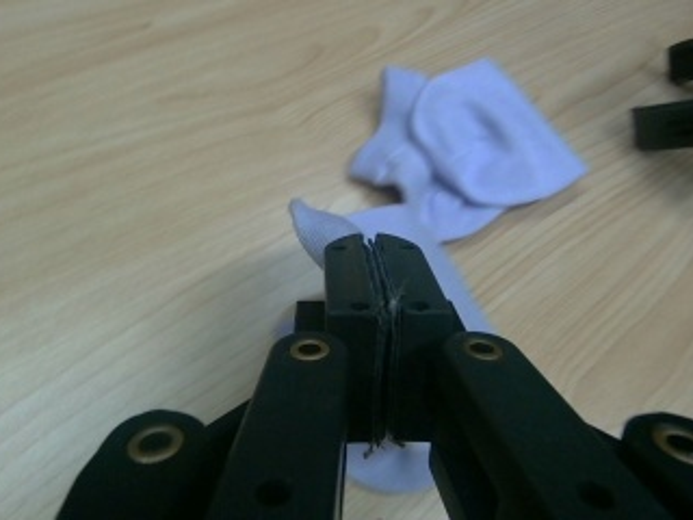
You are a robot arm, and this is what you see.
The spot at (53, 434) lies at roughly 14.3 centimetres from the camera.
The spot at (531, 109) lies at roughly 24.3 centimetres from the camera.
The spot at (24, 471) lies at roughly 13.7 centimetres from the camera.
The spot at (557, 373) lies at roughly 18.8 centimetres from the camera.
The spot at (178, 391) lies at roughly 15.7 centimetres from the camera.
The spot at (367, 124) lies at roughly 24.2 centimetres from the camera.
